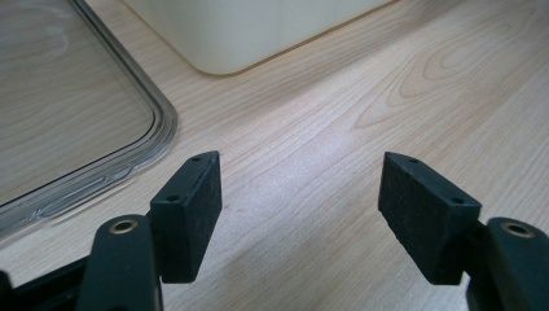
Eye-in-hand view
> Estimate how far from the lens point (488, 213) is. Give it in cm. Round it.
It's roughly 13cm from the lens.
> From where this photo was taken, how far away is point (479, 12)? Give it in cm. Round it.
26cm.
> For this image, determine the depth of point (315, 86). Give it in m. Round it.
The camera is 0.19m from point (315, 86).
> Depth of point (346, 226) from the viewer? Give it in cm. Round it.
Point (346, 226) sits about 13cm away.
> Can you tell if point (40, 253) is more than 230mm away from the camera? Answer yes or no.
No.
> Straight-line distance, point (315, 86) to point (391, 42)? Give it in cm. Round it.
Around 9cm, point to point.
